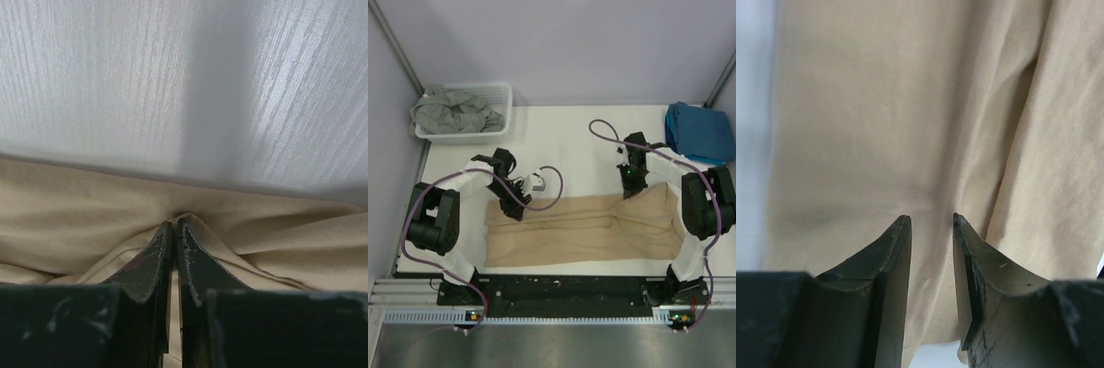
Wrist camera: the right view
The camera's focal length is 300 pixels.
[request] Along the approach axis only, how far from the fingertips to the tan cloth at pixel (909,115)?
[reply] about 4.0 cm
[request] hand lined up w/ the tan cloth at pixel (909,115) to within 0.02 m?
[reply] no
